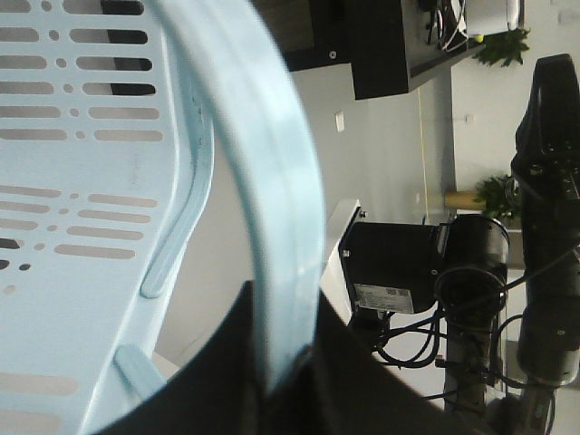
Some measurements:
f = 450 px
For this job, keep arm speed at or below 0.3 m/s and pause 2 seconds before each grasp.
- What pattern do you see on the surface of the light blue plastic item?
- It has rows of elongated slots with rounded ends.
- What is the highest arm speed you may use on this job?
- 0.3 m/s
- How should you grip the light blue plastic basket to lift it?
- Gently, by its rim or handle
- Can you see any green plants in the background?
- Yes, there are green plants in the background.
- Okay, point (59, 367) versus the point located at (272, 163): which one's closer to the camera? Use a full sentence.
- Looking at point (59, 367) and the point located at (272, 163), what sits nearer the lens is the point located at (272, 163).
